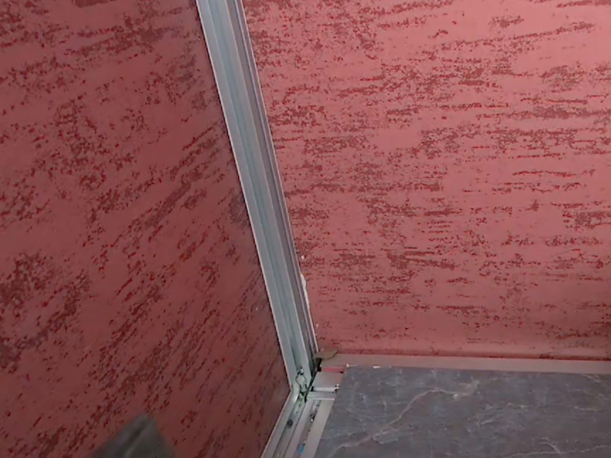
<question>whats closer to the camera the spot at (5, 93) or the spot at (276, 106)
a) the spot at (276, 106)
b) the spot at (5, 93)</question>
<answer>b</answer>
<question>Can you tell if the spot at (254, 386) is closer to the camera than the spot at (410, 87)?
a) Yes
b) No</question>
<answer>b</answer>
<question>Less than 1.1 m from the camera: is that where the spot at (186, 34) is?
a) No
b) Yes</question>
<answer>b</answer>
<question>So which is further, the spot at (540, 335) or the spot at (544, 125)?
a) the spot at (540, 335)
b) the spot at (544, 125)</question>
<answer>a</answer>
